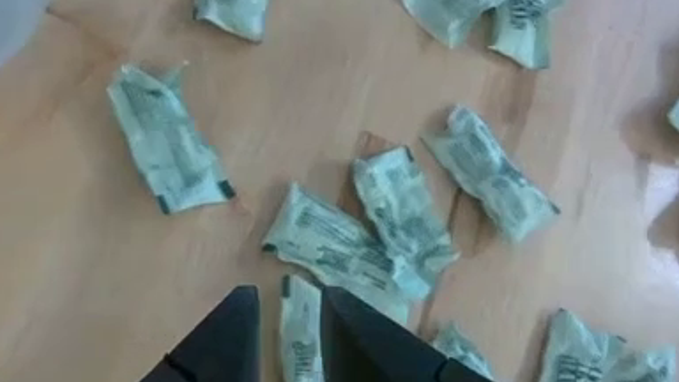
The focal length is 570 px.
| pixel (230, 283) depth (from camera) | 186 mm. |
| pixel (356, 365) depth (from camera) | 84 mm. |
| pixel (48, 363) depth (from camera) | 157 mm. |
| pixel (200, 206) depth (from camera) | 188 mm. |
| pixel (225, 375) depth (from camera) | 69 mm. |
